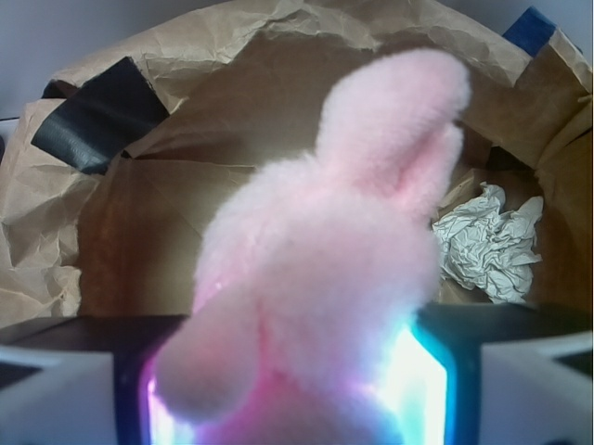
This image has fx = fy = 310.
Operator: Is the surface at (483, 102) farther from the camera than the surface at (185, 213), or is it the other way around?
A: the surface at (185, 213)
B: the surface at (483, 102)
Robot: A: the surface at (185, 213)
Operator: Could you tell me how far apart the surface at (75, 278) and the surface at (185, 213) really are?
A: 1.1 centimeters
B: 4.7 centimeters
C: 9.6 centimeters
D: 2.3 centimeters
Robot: C: 9.6 centimeters
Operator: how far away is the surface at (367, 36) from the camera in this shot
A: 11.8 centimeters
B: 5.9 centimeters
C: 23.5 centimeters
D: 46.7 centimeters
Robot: A: 11.8 centimeters
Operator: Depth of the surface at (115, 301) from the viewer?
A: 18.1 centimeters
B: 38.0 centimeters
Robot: A: 18.1 centimeters
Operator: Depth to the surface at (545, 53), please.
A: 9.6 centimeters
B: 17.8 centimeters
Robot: A: 9.6 centimeters
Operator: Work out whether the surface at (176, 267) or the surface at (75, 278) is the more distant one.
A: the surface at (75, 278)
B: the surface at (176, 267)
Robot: B: the surface at (176, 267)
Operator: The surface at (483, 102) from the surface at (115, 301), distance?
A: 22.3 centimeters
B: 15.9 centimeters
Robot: A: 22.3 centimeters
